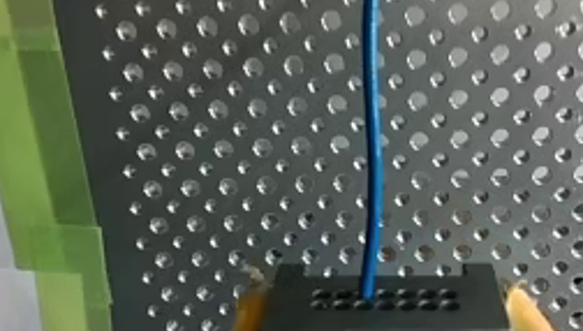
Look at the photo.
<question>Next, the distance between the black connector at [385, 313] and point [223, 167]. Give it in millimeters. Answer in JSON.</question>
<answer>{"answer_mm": 254}</answer>
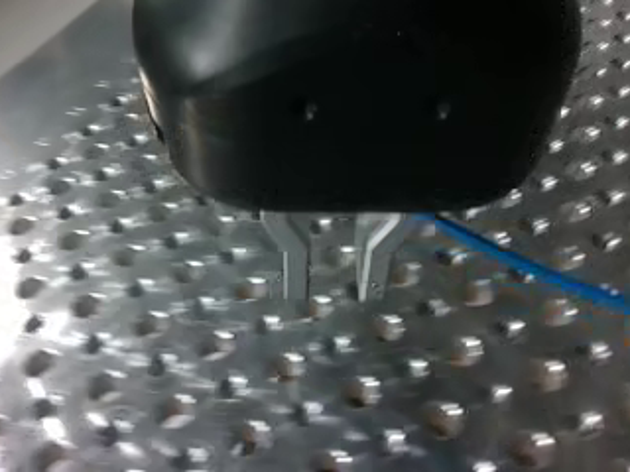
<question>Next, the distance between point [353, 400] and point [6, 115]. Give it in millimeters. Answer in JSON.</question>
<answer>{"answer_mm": 182}</answer>
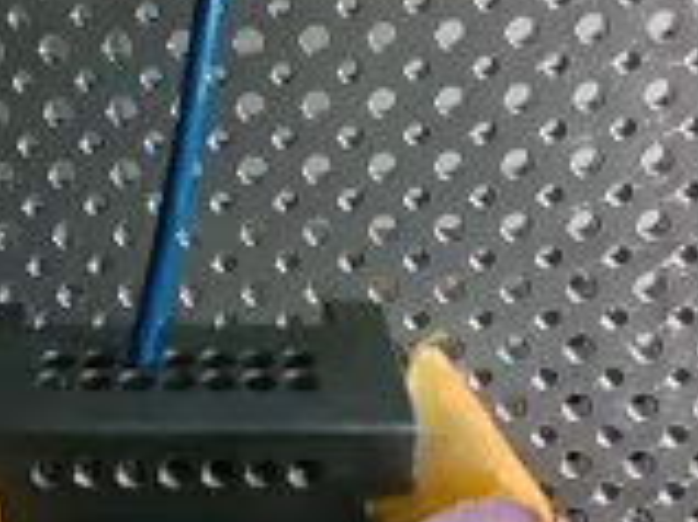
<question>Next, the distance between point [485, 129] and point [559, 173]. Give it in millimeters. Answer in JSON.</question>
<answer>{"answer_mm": 26}</answer>
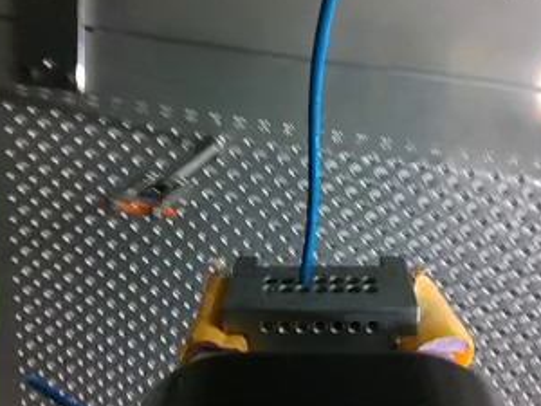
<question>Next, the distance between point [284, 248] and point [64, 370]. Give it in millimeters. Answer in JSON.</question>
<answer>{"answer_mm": 258}</answer>
